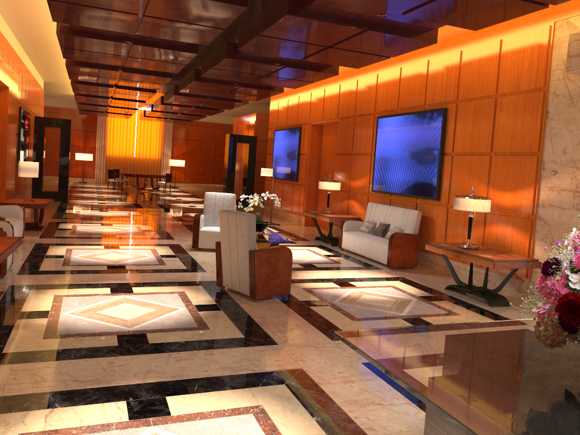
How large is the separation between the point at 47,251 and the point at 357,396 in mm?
5809

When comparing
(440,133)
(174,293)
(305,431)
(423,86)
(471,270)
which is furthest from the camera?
(423,86)

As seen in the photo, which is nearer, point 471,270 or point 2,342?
point 2,342

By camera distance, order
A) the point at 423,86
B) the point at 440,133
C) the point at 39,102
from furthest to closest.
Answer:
the point at 39,102
the point at 423,86
the point at 440,133

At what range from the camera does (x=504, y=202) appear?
669 cm

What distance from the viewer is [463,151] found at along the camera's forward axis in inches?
294

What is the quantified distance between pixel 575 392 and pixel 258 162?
17938 mm

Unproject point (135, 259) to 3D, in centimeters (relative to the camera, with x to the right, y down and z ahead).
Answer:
(-226, 91, 732)

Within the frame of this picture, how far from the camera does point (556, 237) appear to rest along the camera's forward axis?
599 centimetres

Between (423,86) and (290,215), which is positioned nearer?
(423,86)

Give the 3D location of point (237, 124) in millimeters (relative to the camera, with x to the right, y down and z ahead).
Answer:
(-2291, -3162, 21714)

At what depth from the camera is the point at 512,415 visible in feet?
5.26

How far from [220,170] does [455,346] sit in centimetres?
2706

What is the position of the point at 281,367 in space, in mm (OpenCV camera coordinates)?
(-61, 1267, 3729)

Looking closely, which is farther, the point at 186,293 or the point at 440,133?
the point at 440,133

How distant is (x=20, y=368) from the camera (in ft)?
11.2

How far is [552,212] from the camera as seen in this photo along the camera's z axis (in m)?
6.06

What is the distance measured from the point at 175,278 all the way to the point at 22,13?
23.1 ft

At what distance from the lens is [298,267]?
24.9 feet

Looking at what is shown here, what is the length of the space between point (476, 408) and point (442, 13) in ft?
15.8

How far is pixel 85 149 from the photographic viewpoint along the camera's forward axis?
26057 mm

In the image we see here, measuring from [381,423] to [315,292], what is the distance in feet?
10.2

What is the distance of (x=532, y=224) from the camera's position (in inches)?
248
